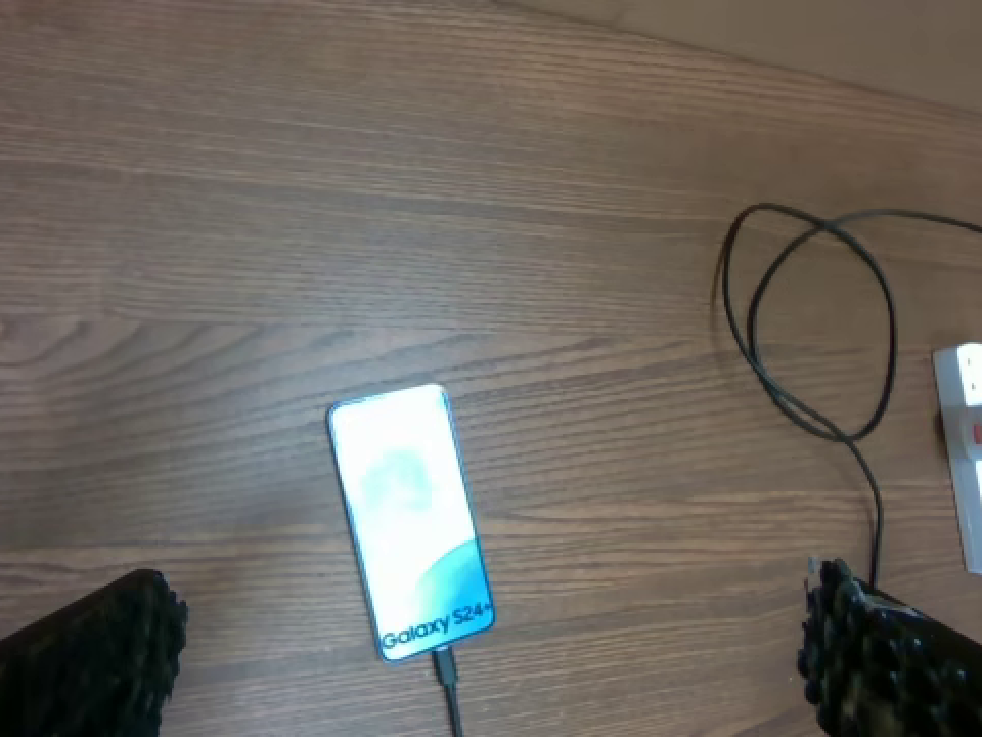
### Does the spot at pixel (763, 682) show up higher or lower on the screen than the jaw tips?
lower

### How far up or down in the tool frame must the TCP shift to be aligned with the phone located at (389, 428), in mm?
down: 142 mm

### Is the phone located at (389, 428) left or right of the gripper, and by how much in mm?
left: 68 mm

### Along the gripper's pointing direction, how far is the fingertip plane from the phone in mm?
283 mm

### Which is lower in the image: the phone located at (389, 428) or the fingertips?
the fingertips

